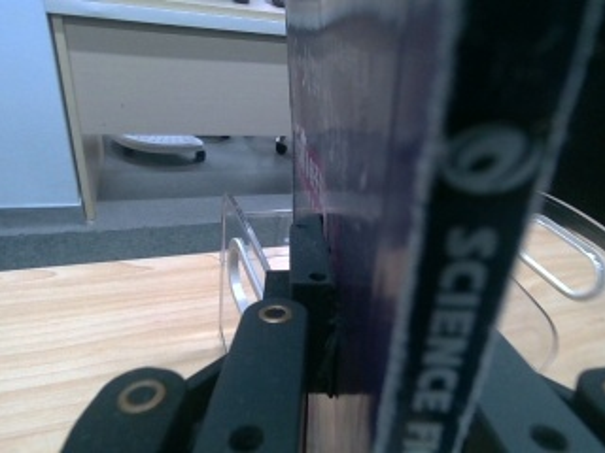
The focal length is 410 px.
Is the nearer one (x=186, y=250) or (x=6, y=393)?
(x=6, y=393)

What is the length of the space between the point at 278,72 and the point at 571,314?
129.2cm

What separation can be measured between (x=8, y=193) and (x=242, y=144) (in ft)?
3.99

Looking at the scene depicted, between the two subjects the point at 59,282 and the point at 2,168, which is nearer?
the point at 59,282

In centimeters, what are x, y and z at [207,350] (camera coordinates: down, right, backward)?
(10.1, -7.8, -33.2)

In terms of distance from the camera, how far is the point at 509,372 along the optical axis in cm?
6.1

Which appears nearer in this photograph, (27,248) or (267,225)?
(267,225)

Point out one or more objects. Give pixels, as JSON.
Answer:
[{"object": "magazine", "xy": [424, 234]}]

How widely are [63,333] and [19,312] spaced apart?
0.05 metres

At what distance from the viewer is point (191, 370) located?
313 millimetres

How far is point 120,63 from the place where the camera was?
4.205 ft

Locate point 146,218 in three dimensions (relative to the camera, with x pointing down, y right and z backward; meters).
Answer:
(-0.033, -0.610, -1.592)

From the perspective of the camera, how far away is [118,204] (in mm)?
1635

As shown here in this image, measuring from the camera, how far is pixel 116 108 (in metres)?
1.35

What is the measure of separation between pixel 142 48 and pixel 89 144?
0.48 m

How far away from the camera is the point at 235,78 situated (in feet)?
4.73

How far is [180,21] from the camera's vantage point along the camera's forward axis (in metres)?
1.27

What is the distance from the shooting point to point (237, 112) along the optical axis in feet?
4.96
